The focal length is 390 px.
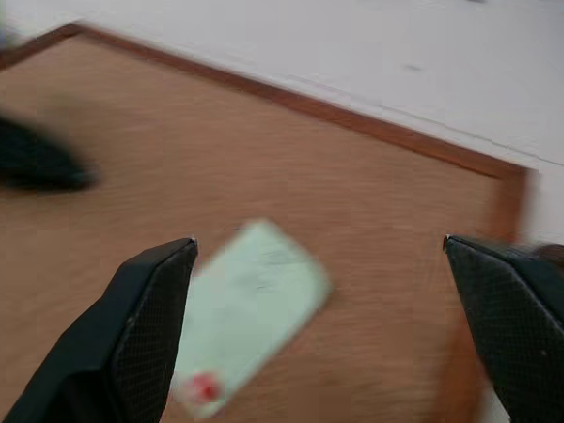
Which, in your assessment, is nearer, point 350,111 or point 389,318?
point 389,318

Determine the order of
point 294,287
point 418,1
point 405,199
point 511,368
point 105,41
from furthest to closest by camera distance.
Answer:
point 418,1
point 105,41
point 405,199
point 294,287
point 511,368

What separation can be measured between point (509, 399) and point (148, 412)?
2.71 inches

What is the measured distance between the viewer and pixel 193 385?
146 millimetres

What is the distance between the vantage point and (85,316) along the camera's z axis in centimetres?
6.4

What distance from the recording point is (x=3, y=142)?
8.03 inches

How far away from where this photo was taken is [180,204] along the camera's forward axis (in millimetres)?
207

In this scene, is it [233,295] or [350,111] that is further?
[350,111]

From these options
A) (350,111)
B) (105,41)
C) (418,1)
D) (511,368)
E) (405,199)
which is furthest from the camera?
(418,1)

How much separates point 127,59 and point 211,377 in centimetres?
26.4

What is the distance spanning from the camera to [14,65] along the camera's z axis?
0.302m

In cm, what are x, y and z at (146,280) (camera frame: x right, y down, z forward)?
(-2.5, 1.3, 7.2)

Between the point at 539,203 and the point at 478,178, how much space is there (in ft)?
0.136

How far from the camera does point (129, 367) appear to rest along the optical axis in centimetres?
6.2

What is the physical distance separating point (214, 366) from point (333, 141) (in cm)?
15.2

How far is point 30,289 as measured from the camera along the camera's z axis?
0.173m

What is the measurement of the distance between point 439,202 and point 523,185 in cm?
5.2

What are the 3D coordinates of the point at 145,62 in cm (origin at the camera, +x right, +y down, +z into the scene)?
(-10.9, -11.9, 30.5)

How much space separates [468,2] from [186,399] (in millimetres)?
494

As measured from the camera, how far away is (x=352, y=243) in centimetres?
19.1

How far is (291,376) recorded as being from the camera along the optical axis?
0.490 feet

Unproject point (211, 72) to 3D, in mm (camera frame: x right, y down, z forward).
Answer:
(-55, -106, 295)

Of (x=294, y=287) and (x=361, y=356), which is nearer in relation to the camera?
(x=361, y=356)
